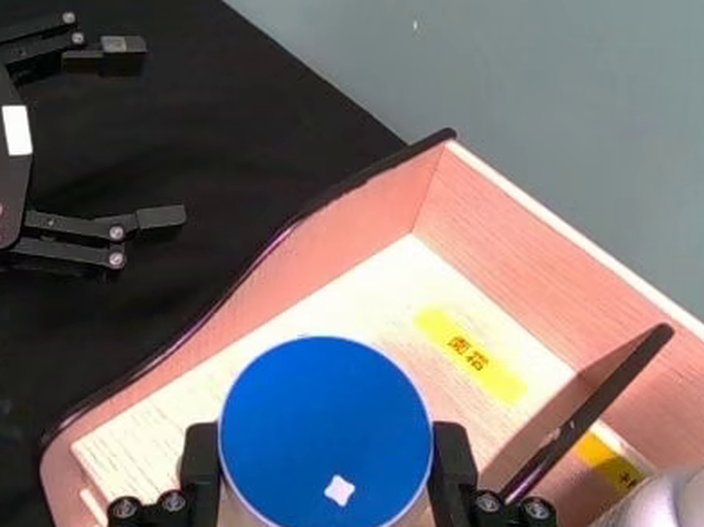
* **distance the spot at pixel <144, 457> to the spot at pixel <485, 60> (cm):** 31.4
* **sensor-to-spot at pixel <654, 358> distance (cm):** 26.3
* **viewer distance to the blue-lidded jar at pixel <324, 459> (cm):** 15.2
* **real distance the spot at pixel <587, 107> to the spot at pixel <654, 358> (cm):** 18.7
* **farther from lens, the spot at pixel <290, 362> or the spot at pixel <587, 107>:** spot at pixel <587, 107>
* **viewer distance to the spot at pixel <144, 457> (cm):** 23.2
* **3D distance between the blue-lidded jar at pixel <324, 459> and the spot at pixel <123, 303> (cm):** 24.5
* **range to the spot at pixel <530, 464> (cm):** 21.1
